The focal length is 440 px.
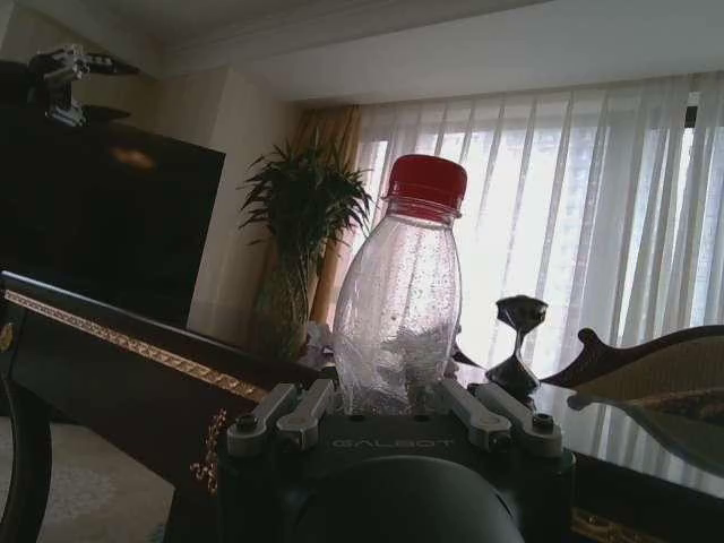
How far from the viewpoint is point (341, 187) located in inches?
93.47

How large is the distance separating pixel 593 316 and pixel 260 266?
2.22m

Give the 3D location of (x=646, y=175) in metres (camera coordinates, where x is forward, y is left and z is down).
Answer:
(2.264, -1.486, -0.502)

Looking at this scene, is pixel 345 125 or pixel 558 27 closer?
pixel 558 27

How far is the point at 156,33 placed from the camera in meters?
3.16

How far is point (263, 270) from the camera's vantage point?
10.863 feet

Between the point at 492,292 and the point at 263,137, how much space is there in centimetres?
190.4

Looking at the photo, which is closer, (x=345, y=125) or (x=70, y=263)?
(x=70, y=263)

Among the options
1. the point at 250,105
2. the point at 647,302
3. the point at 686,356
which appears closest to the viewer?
the point at 686,356

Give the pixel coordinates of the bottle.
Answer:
[398, 300]

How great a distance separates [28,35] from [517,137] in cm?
312.2

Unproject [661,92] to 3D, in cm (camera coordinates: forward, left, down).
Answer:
(229.8, -158.5, -94.8)

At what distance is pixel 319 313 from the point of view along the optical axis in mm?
3040

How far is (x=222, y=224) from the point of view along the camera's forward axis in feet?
9.76

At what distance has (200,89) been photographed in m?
2.94

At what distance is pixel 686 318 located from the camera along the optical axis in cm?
207.3

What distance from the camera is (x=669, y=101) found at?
2.27 m

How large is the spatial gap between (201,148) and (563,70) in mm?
2010
